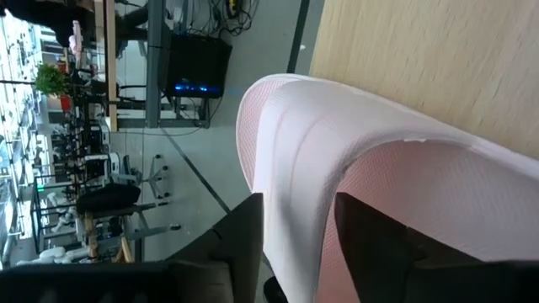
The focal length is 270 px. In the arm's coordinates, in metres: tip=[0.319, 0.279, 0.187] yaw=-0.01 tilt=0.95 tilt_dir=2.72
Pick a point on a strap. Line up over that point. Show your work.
Strap: at (295, 168)
Spot straight below the gripper: (297, 201)
Gap right in the picture ≈ -0.001 m
Gap up in the picture ≈ 0.013 m
Picture right, in the arm's axes = (cos(yaw), sin(yaw)) = (cos(-0.01), sin(-0.01)) = (1.000, -0.010)
Picture up, in the arm's axes = (-sin(yaw), cos(yaw)) = (0.010, 1.000)
Move = gap right × picture right + gap up × picture up = -0.001 × (1.000, -0.010) + 0.013 × (0.010, 1.000) = (-0.001, 0.013) m
New position = tip + move = (0.319, 0.279) + (-0.001, 0.013) = (0.318, 0.292) m
Distance to move = √((-0.001)² + 0.013²) = 0.013 m
Lined up to begin with (within 0.02 m)? 0.013 < 0.02, so yes
